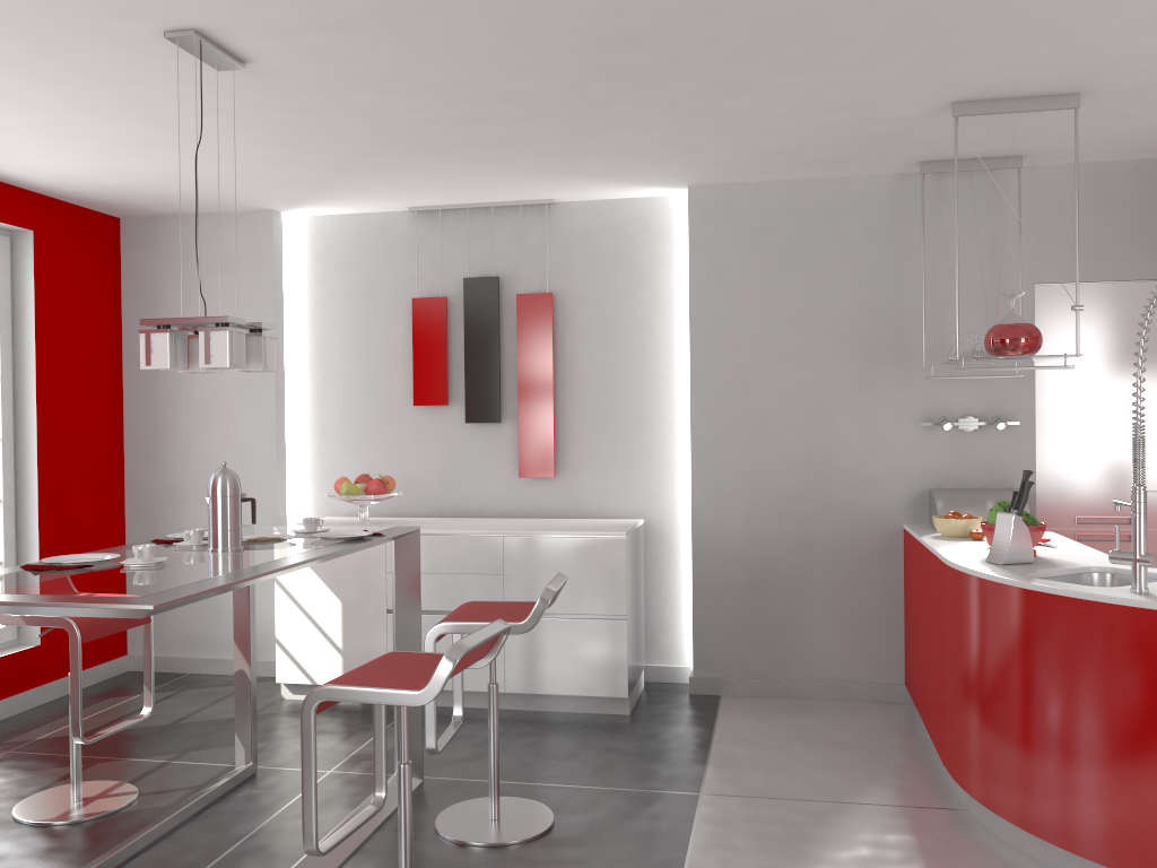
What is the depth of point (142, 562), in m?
2.895
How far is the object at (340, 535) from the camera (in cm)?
351.6
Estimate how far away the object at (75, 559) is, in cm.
295.4
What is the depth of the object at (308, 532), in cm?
369.2
